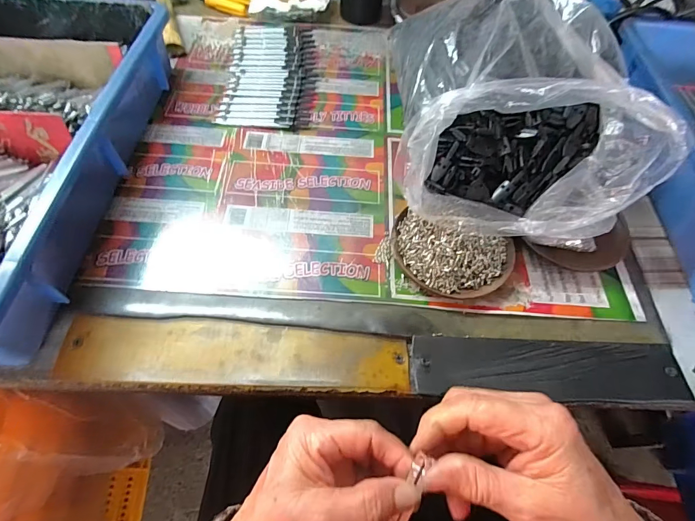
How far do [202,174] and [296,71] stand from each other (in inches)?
8.09

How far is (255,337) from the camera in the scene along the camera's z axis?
31.2 cm

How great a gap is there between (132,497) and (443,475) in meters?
0.82

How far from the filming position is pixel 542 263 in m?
0.37

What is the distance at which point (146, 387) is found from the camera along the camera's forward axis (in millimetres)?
291

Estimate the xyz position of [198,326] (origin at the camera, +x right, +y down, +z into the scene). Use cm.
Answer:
(-13.1, 5.8, 31.4)

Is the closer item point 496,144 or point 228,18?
point 496,144

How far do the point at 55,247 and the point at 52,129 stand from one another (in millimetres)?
122

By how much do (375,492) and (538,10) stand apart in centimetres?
40.7

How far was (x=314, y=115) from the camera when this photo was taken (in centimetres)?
46.1

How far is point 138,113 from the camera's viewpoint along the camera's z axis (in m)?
0.40

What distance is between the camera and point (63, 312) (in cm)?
31.0

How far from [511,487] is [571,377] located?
0.506ft

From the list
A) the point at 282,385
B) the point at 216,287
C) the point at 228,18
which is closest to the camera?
the point at 282,385

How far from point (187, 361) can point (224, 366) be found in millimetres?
31

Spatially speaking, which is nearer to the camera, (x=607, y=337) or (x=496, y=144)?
(x=607, y=337)

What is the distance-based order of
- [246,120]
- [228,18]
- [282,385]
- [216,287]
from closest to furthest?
[282,385] → [216,287] → [246,120] → [228,18]

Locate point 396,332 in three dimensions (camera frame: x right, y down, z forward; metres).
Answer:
(0.043, 0.064, 0.323)

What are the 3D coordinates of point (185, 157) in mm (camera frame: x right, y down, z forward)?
(-185, -116, 412)

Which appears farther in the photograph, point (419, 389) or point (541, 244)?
point (541, 244)

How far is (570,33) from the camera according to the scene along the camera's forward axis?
335mm

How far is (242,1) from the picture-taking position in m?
0.57

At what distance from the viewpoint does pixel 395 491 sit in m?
0.21
